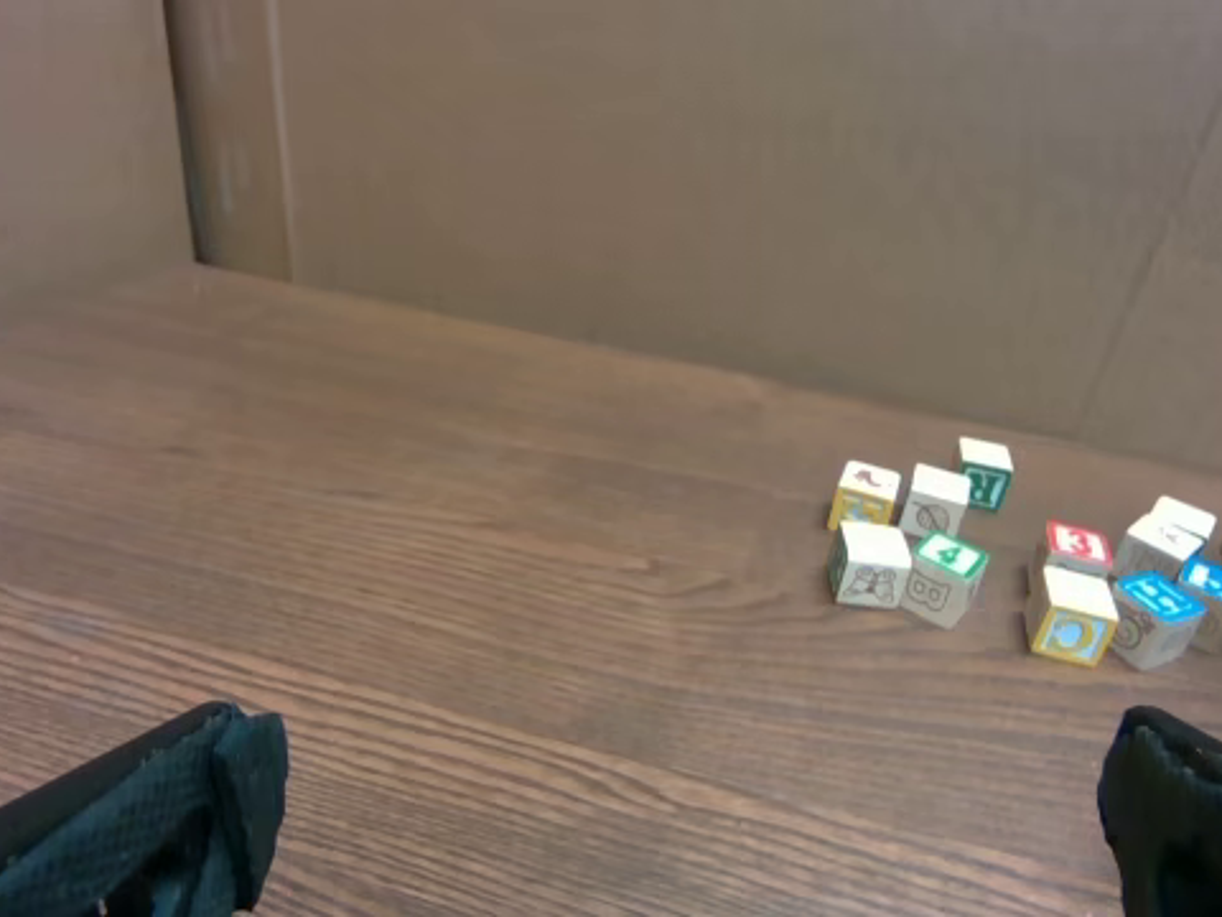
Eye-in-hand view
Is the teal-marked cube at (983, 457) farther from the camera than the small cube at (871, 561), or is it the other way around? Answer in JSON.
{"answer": "teal-marked cube"}
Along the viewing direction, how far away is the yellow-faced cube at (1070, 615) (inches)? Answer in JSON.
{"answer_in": 15}
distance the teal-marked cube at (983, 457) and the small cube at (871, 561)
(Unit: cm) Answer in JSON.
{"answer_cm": 15}
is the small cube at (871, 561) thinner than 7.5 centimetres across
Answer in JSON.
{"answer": true}
